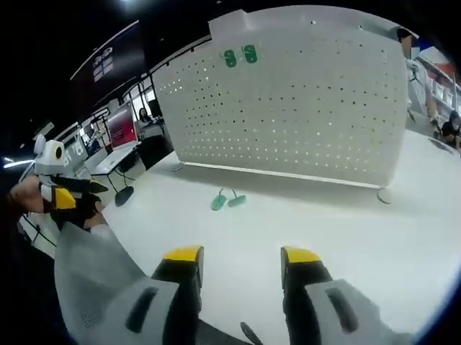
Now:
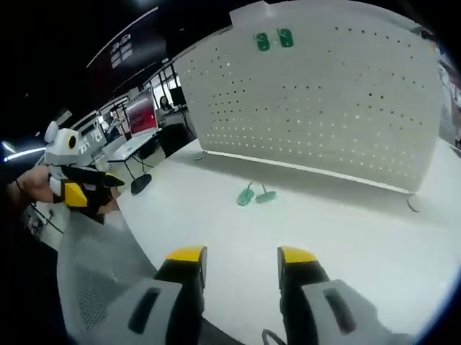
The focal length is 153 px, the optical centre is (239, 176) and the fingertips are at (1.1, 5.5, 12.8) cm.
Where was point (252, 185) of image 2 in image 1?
[224, 191]
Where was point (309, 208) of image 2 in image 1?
[277, 208]
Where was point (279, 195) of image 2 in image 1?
[249, 199]
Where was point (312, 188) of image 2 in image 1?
[280, 191]
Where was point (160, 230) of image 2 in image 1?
[145, 237]
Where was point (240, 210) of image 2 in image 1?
[214, 214]
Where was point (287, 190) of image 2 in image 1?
[256, 193]
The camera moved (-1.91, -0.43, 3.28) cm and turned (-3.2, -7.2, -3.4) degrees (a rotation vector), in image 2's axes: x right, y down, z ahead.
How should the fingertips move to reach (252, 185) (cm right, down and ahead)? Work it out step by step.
Same point in image 1: (224, 191)
Lens distortion: small
With the camera's turn undone = (224, 191) rotated by (3.2, 7.2, 3.4) degrees = (243, 182)
Disparity in x = 243 - 252 = -9 px, too small to triangulate
Depth by eye ≈ 36.2 cm
Right of the camera = (x - centre x) * depth / focal length = (252 - 239) * 36.2 / 153 = 3.1 cm
Down from the camera = (y - centre y) * depth / focal length = (185 - 176) * 36.2 / 153 = 2.1 cm
Offset = (right, down, depth) - fingertips = (3.1, 2.1, 36.2) - (1.1, 5.5, 12.8) = (2.0, -3.4, 23.4) cm
Would closing now pinch that exact spot? no
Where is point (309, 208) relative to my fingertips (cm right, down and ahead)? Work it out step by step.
Same point in image 1: (277, 208)
Lens distortion: too large to triangulate
Depth by eye ≈ 27.1 cm
Right of the camera ≈ 13.5 cm
Down from the camera ≈ 6.1 cm
Offset = (right, down, depth) - fingertips = (13.5, 6.1, 27.1) - (1.1, 5.5, 12.8) = (12.4, 0.6, 14.3) cm
Would closing now pinch that exact spot? no
